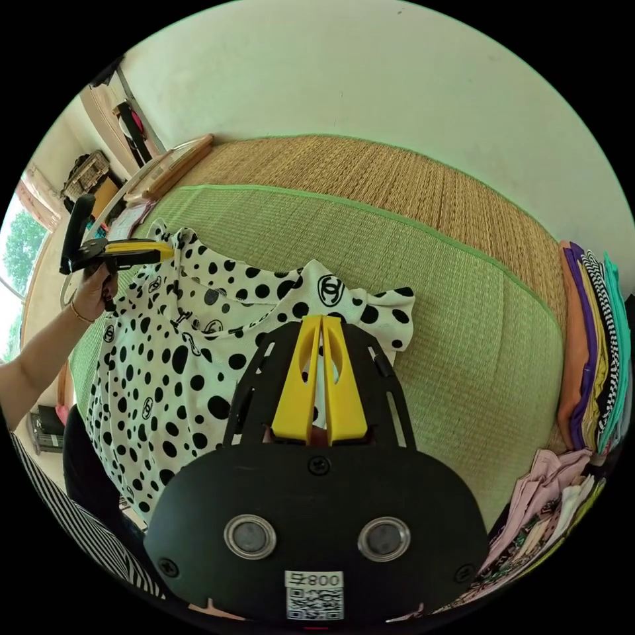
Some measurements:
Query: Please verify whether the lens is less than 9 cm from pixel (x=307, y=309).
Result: no
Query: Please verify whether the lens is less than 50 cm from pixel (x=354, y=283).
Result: yes
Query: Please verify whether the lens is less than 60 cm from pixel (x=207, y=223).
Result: yes
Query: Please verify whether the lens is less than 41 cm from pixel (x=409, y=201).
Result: yes
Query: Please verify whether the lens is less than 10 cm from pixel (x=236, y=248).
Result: no
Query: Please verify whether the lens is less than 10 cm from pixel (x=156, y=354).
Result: no
